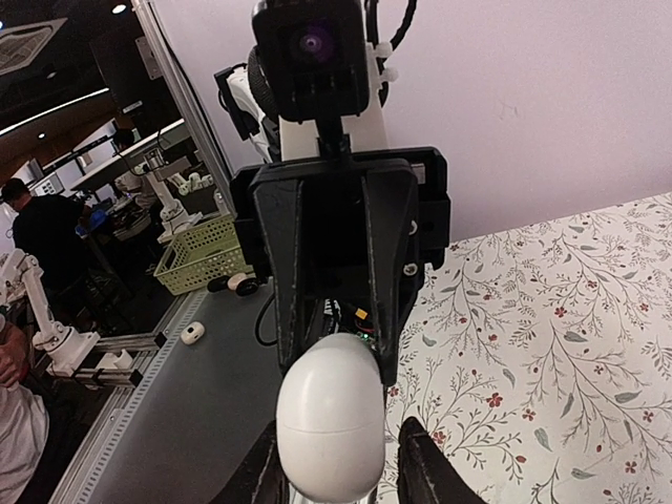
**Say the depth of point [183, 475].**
40.4 centimeters.

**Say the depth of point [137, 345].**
72.2 centimeters.

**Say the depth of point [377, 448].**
6.8 centimeters.

